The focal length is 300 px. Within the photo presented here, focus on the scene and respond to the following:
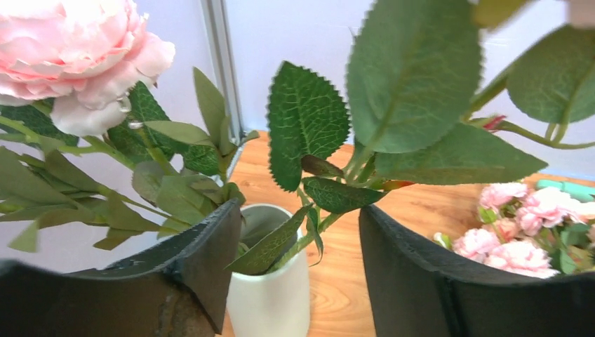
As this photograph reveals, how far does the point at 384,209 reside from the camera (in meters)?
0.53

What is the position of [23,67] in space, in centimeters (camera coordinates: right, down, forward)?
(-9.7, -3.6, 10.4)

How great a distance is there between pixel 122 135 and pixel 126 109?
1.9 cm

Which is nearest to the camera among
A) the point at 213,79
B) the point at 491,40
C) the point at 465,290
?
the point at 465,290

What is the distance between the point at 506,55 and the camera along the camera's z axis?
46.8 cm

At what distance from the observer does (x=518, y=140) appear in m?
0.57

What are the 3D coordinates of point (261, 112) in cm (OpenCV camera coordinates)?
(-8.9, -12.5, 64.8)

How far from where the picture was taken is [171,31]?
0.41 m

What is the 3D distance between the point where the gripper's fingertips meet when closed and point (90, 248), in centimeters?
29.4

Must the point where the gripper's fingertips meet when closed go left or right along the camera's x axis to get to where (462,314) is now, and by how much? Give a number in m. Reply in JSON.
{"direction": "right", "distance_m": 0.032}

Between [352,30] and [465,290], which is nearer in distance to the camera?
[465,290]

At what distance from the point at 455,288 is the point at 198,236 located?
0.07m

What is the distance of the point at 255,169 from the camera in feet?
1.93

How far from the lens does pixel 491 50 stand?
0.47 metres

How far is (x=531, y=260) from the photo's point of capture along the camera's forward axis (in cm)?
36.5

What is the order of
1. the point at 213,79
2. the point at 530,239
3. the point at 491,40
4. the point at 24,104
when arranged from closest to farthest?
the point at 24,104, the point at 530,239, the point at 491,40, the point at 213,79

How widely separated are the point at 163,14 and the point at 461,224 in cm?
55.3

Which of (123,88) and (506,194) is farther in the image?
(506,194)

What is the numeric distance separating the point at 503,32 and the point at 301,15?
1.012 ft

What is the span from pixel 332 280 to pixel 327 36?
389mm

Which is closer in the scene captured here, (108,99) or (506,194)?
(108,99)

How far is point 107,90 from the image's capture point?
0.410 ft

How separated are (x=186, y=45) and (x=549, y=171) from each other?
712 millimetres

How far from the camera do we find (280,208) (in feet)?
0.88

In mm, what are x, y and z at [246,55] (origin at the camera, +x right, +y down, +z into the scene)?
(-105, -215, 560)

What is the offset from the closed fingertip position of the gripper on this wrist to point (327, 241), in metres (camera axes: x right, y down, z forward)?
(0.040, 0.095, 0.337)

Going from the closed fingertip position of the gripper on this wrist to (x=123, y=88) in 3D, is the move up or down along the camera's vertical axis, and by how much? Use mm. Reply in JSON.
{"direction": "up", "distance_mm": 53}
